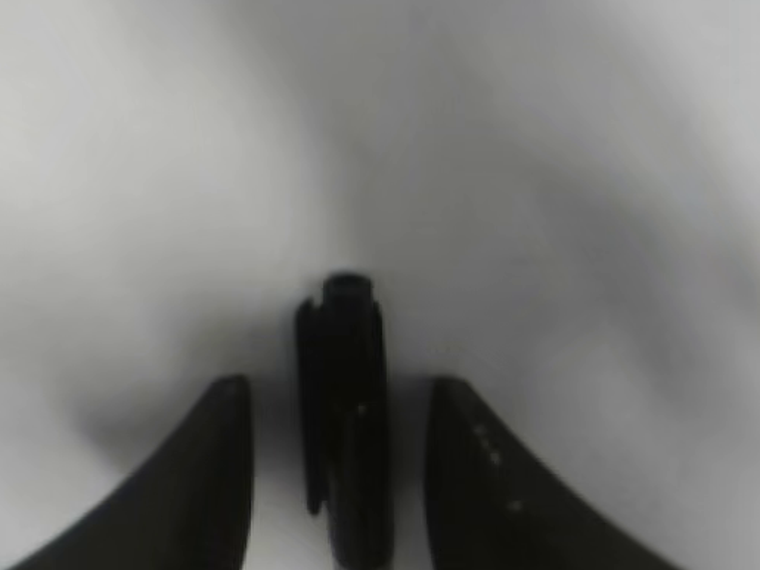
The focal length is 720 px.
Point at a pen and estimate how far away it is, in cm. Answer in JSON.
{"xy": [341, 352], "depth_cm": 10.7}
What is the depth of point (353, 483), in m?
0.12
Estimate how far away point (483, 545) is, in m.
0.09
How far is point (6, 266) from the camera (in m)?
0.11
